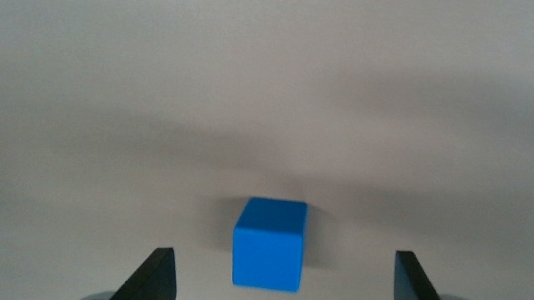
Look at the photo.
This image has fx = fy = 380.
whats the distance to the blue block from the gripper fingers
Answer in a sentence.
The blue block is 0.103 metres away.

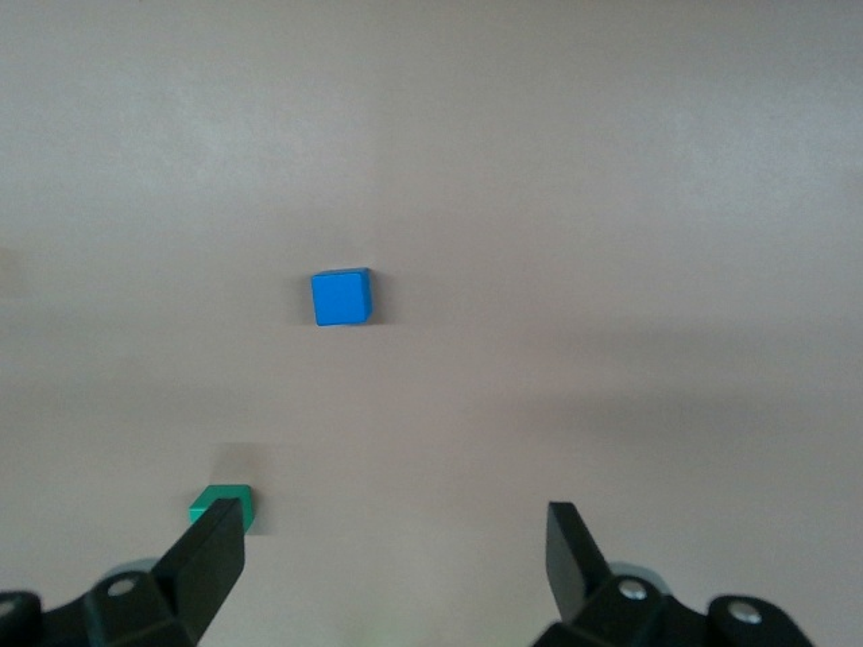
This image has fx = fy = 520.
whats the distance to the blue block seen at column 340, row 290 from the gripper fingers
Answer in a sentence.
The blue block seen at column 340, row 290 is 0.360 metres away.

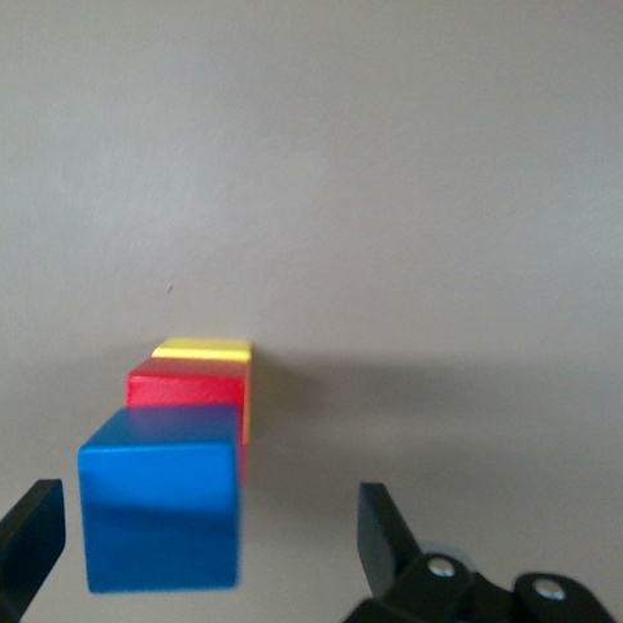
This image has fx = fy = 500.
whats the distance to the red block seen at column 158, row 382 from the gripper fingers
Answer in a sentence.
The red block seen at column 158, row 382 is 0.059 metres away.

